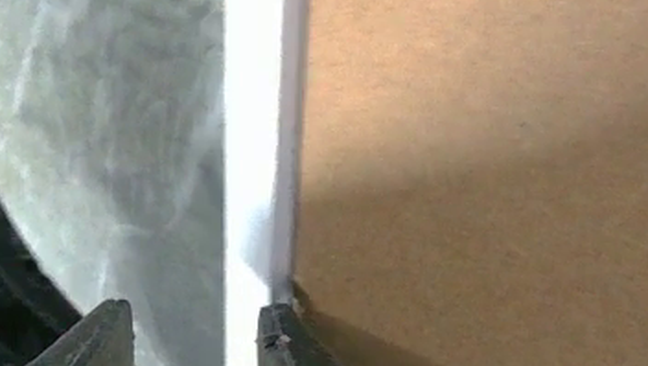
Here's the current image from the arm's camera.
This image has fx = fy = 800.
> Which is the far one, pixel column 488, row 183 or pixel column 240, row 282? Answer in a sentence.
I'd go with pixel column 240, row 282.
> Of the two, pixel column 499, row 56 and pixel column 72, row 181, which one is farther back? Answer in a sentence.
My answer is pixel column 72, row 181.
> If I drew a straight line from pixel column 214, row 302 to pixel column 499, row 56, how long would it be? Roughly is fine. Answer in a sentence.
I'd say 0.12 meters.
